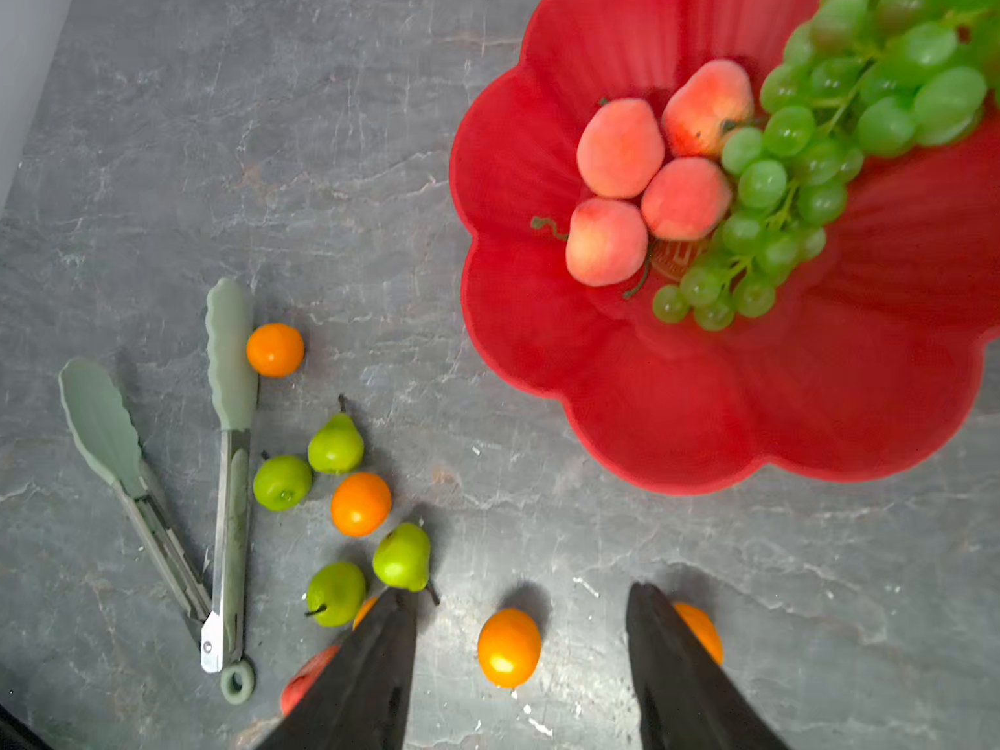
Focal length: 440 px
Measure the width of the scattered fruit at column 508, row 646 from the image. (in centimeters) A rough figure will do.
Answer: about 3 centimeters
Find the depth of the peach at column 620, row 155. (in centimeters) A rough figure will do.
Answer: about 21 centimeters
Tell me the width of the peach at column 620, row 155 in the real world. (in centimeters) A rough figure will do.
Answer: about 4 centimeters
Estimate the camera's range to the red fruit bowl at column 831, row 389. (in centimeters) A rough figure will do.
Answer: about 20 centimeters
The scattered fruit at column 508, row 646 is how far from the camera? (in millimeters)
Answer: about 217 millimeters
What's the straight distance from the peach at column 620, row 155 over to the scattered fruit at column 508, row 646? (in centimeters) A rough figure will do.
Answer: about 23 centimeters
